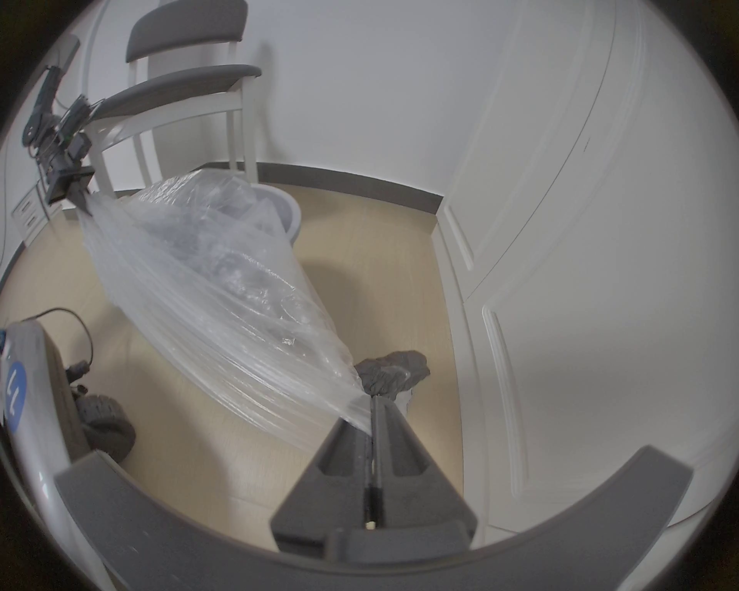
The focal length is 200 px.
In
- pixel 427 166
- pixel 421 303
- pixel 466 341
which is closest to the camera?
pixel 466 341

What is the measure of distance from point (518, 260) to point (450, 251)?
25.8cm

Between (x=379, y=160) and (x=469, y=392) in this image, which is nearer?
(x=469, y=392)

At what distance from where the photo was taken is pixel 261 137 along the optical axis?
0.637 metres

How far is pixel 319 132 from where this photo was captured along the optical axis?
2.071 feet

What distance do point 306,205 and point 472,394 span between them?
30.59 inches

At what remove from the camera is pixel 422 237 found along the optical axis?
715 millimetres

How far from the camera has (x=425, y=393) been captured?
1.185ft

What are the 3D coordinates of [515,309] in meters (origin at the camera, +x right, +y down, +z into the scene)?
(0.217, 0.019, 0.254)

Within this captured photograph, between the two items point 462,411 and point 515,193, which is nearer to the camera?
point 515,193

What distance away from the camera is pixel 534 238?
22.9 cm

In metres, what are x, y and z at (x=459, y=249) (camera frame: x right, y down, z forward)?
(0.225, -0.115, 0.461)

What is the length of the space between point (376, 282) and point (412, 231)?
32.9 centimetres

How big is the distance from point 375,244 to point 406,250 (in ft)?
0.344

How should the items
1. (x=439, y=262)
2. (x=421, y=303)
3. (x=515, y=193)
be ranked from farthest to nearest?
(x=439, y=262) → (x=421, y=303) → (x=515, y=193)

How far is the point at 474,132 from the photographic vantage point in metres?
0.417

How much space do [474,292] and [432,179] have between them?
61.6 centimetres

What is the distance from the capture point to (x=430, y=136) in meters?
0.612

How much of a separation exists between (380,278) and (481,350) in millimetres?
309

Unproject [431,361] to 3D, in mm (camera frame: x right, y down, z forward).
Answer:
(136, 141, 407)

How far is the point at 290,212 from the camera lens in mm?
238

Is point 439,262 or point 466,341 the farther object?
point 439,262

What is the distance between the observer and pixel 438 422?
328 millimetres
